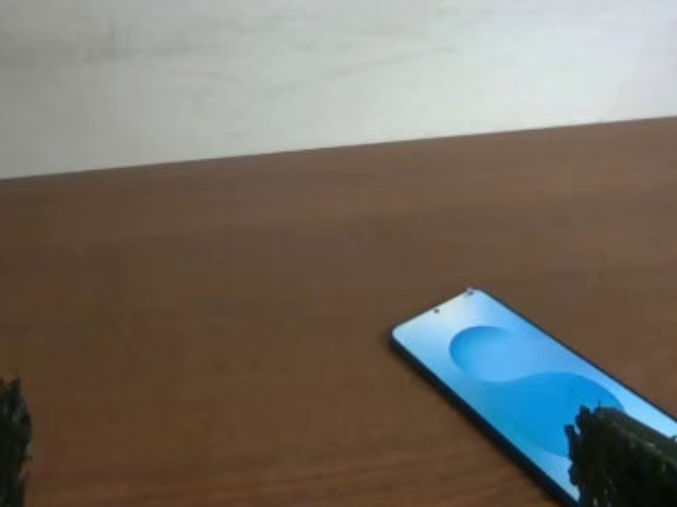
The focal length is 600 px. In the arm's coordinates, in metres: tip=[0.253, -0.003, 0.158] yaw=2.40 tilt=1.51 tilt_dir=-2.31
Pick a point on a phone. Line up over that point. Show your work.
Phone: at (511, 376)
Going straight down, the gripper lands: below the image
Error right in the image ≈ 0.094 m
Error up in the image ≈ 0.171 m
Image right, in the arm's axes = (cos(yaw), sin(yaw)) = (cos(2.40), sin(2.40)) = (-0.737, 0.675)
Image up, in the arm's axes = (-sin(yaw), cos(yaw)) = (-0.675, -0.737)
Move = error right * image right + error up * image up = 0.094 * (-0.737, 0.675) + 0.171 * (-0.675, -0.737) = (-0.185, -0.063) m
Target = tip + move = (0.253, -0.003) + (-0.185, -0.063) = (0.068, -0.066) m
Length of the move = sqrt((-0.185)^2 + (-0.063)^2) = 0.195 m
Lined up before moving (within 0.02 m)? 0.195 >= 0.02, so no
